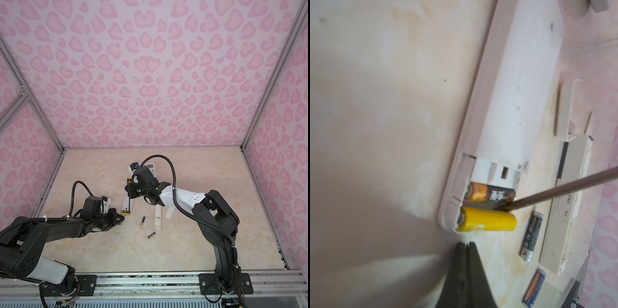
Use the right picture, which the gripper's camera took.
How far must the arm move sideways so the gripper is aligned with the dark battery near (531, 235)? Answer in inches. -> right 2.5 inches
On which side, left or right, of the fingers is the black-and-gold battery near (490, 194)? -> right
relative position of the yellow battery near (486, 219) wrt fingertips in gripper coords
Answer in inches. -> right 0.5 inches / up 0.8 inches / forward 0.1 inches
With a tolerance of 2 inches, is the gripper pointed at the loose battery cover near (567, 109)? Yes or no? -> no
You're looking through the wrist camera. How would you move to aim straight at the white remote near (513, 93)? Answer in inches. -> right 0.9 inches / up 3.0 inches
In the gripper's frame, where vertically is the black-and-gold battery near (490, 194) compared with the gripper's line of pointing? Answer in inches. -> up 1.2 inches
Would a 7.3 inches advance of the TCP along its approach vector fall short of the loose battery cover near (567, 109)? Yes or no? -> no
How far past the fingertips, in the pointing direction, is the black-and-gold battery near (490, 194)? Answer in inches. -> 0.3 inches
